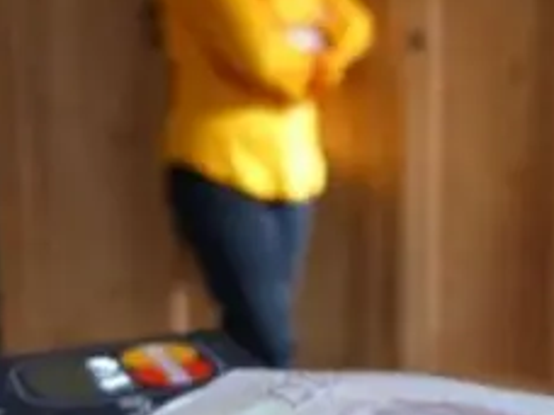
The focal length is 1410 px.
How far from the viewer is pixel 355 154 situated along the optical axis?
253 centimetres

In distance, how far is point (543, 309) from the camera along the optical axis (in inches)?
98.2

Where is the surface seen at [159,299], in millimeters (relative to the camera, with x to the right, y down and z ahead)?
(-231, 182, 2814)

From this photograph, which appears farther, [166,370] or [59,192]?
[59,192]

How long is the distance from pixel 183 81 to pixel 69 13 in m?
0.44

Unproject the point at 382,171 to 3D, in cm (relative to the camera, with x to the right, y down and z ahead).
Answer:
(19, -7, 252)

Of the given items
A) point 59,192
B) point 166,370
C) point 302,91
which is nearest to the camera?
point 166,370

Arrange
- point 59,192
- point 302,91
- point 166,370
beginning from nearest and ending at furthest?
point 166,370
point 302,91
point 59,192

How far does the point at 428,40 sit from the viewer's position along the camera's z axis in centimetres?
245

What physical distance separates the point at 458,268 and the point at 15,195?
0.92 meters

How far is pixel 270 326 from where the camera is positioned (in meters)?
2.48

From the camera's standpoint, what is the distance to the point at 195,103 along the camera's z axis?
7.84 ft

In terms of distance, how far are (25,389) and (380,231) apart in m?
1.67

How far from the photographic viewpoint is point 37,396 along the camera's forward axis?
92cm

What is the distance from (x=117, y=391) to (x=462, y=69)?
64.1 inches

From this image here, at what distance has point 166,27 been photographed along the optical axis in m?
2.47

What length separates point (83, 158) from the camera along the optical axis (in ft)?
9.21

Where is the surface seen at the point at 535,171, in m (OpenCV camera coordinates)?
(0.45, -0.06, 2.44)

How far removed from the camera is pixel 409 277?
255 cm

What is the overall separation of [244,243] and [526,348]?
21.7 inches

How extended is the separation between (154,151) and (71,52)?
254 millimetres

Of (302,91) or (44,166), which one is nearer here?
(302,91)

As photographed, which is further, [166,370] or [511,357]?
[511,357]
